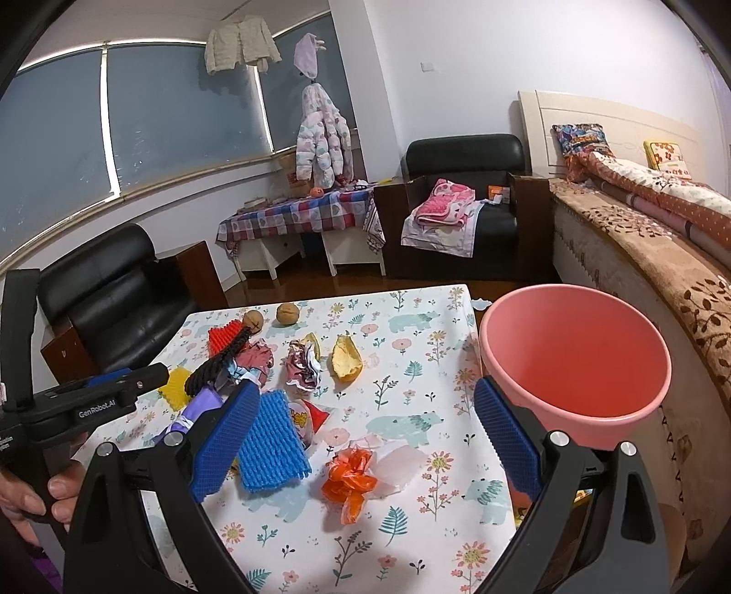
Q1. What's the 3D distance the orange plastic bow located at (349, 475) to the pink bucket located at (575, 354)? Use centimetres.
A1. 33.4 centimetres

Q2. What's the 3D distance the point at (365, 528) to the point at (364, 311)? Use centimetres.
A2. 29.5 centimetres

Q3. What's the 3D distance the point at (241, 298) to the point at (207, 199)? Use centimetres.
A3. 81.6 centimetres

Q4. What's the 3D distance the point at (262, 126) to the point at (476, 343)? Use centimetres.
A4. 277.5 centimetres

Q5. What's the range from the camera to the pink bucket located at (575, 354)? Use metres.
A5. 0.302 metres

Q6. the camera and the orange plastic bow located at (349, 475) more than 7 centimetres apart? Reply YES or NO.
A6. YES

